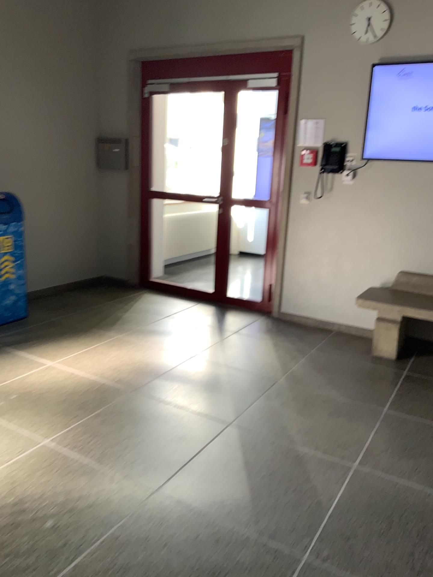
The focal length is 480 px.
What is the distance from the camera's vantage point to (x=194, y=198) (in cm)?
498

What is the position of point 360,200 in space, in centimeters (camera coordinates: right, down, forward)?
(120, -72, 405)

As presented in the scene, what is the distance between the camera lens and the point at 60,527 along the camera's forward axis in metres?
1.89

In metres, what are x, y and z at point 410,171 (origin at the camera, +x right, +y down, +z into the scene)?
(1.52, -0.91, 3.81)

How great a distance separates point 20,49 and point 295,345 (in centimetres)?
365

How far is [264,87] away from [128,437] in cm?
332

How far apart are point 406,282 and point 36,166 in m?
3.58

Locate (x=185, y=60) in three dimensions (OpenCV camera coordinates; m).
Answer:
(-0.32, -2.19, 4.69)

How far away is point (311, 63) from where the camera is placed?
4.04 meters

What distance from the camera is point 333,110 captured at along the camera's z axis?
4.02 meters

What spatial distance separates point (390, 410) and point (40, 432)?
2.00 metres

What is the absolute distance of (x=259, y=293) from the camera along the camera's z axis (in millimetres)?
4883

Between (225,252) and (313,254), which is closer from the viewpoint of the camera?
(313,254)

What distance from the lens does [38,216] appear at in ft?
15.9

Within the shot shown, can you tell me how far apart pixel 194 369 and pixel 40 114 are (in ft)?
10.1

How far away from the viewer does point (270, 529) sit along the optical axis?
1921 mm

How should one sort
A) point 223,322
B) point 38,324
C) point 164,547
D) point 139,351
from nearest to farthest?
point 164,547
point 139,351
point 38,324
point 223,322

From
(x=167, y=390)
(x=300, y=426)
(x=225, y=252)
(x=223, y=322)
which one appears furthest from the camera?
(x=225, y=252)

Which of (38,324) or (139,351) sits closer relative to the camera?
(139,351)

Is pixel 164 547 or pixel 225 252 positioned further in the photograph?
pixel 225 252

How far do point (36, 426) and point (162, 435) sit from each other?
0.68 metres

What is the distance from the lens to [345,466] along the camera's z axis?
235cm

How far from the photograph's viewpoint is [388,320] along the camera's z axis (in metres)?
3.60
